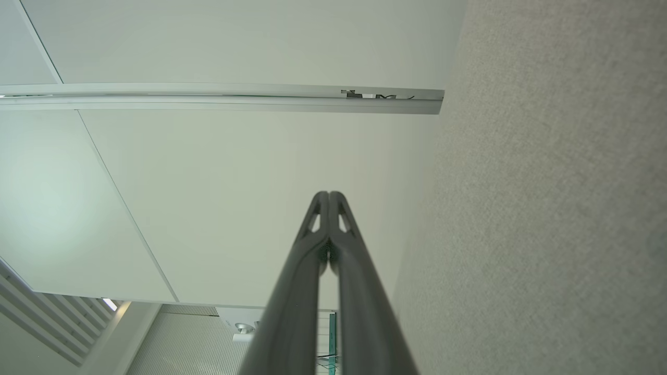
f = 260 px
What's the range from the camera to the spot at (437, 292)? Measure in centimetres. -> about 33.0cm
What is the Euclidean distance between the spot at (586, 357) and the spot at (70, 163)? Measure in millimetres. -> about 1216mm
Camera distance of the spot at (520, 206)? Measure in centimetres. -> about 18.8cm
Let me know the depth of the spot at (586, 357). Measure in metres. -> about 0.134m
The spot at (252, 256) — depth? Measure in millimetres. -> about 1028mm
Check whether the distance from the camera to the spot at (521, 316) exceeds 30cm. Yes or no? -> no
